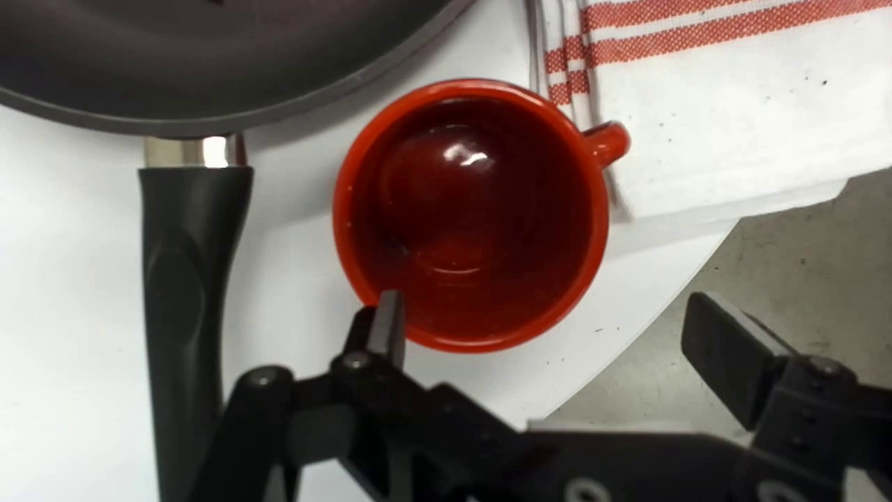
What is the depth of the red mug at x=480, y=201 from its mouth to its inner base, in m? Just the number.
0.07
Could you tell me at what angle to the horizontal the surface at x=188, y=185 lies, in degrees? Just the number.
15
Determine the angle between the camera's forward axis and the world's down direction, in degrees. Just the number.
11
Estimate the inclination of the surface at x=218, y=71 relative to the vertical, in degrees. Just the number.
48
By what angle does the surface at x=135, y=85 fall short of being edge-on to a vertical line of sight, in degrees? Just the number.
28
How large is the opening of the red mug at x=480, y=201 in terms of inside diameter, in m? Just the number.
0.08
